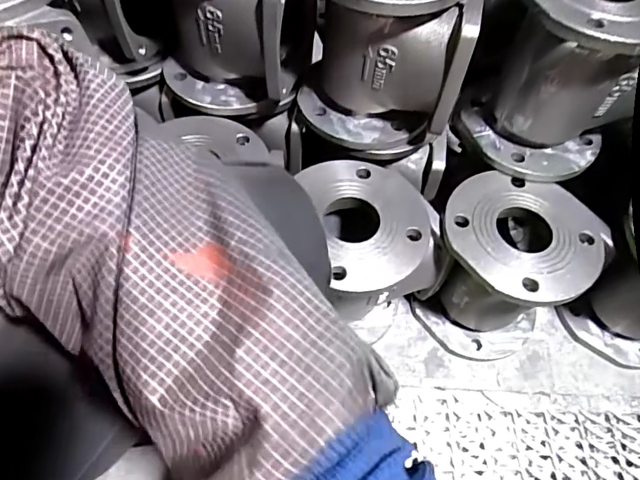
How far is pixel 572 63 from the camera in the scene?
485 millimetres

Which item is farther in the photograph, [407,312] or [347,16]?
[407,312]

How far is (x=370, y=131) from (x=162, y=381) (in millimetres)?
490

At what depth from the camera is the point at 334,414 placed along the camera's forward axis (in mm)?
140

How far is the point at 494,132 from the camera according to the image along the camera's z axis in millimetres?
605

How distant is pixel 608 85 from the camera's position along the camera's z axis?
502 mm

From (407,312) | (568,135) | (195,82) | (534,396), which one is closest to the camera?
(534,396)

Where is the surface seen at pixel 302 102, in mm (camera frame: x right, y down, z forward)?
(-23, -179, 624)

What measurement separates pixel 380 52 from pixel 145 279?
414 millimetres

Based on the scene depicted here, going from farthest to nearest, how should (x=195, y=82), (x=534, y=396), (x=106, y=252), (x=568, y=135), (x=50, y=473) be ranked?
(x=195, y=82) → (x=568, y=135) → (x=534, y=396) → (x=50, y=473) → (x=106, y=252)

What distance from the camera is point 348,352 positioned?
14.9 cm

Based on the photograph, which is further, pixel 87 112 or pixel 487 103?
pixel 487 103

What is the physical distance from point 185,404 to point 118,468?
52.4 centimetres

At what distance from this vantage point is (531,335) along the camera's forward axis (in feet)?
2.220

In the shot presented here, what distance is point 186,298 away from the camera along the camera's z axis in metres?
0.171

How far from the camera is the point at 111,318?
0.172 meters

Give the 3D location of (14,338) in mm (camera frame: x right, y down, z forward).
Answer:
(-149, 48, 234)

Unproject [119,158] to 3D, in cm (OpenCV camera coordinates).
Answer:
(-7.5, -3.0, 18.0)

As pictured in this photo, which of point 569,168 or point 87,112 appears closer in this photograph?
point 87,112

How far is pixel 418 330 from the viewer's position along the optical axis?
686 mm

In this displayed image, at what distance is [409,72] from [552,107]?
0.550 ft

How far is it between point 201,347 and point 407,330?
1.820 ft

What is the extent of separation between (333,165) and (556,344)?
410 mm
